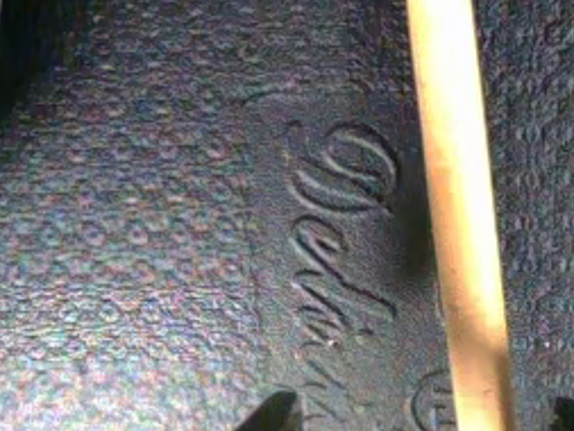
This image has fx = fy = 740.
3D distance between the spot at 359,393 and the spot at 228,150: 1.7 inches
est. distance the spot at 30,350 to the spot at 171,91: 2.1 inches
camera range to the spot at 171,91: 4.2 inches
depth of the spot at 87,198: 4.6 inches
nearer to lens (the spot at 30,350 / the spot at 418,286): The spot at 418,286
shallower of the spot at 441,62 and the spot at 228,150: The spot at 441,62
